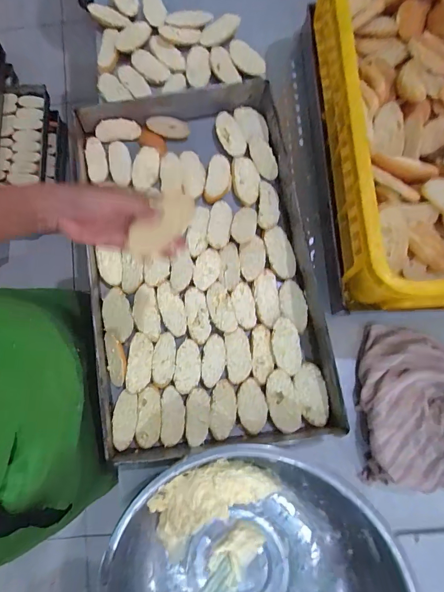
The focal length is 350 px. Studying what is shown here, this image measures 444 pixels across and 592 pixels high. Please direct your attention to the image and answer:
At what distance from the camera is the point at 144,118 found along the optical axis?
65.6 cm

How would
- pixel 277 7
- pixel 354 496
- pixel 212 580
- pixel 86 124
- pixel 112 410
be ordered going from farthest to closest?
1. pixel 277 7
2. pixel 86 124
3. pixel 112 410
4. pixel 354 496
5. pixel 212 580

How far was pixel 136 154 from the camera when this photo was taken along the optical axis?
65.3 centimetres

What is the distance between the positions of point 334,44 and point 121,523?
798 millimetres

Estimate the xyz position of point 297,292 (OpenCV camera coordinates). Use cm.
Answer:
(11.9, -0.4, 62.6)

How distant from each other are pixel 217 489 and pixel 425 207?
49.5cm

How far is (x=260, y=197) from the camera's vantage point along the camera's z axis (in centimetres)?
65.0

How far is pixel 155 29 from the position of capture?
0.709m

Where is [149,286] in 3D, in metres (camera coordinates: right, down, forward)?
(-0.133, -0.015, 0.594)

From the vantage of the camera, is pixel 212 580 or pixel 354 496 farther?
pixel 354 496

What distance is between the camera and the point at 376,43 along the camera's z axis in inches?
26.44

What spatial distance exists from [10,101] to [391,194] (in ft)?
3.799

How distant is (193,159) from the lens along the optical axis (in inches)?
26.04

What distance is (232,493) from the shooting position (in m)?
0.526

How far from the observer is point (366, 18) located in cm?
67.3

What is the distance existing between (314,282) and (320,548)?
408 millimetres

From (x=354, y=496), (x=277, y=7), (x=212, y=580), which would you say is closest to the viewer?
(x=212, y=580)

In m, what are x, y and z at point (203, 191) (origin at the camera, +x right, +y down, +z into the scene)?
(-0.044, -0.192, 0.650)

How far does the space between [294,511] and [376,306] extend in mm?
344

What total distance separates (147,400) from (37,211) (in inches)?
13.78

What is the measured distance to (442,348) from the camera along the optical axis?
639mm

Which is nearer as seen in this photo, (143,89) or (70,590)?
(143,89)
